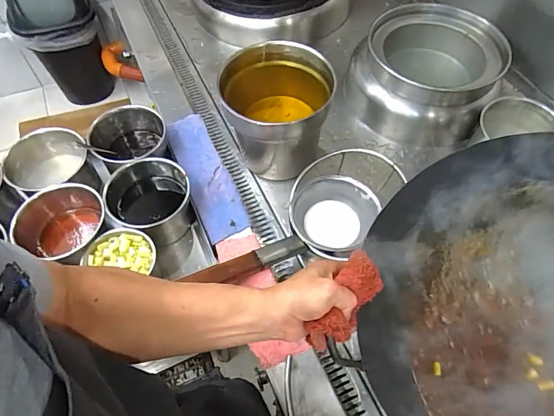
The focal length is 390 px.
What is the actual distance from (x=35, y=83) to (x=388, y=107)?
186.2 cm

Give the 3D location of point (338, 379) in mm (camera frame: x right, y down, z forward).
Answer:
(109, 302, 694)

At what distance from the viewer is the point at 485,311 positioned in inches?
22.45

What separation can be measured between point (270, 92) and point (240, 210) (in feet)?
0.924

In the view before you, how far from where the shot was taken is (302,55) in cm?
84.8

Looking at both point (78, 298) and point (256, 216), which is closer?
point (78, 298)

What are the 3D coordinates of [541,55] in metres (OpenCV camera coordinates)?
(0.727, -0.417, 1.080)

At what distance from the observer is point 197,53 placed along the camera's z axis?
121.7 centimetres

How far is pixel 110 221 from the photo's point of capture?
2.393 feet

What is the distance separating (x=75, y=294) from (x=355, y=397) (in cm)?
51.4

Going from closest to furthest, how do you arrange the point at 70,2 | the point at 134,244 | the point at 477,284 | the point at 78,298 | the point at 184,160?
the point at 78,298, the point at 477,284, the point at 134,244, the point at 184,160, the point at 70,2

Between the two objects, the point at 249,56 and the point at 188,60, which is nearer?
the point at 249,56

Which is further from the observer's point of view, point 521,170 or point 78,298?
point 521,170

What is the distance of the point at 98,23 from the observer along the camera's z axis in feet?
5.742

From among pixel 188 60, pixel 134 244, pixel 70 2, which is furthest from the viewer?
pixel 70 2

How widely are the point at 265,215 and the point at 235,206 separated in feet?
0.293

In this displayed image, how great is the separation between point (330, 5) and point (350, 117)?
430 millimetres

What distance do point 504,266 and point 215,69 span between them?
2.984 ft

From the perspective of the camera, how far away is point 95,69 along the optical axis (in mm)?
1799

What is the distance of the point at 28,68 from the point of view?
1.921 metres

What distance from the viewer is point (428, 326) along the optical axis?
21.59 inches

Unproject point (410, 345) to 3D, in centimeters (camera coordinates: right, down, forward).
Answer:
(17.5, 18.1, 51.8)

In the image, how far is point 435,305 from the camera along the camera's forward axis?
56.2 cm
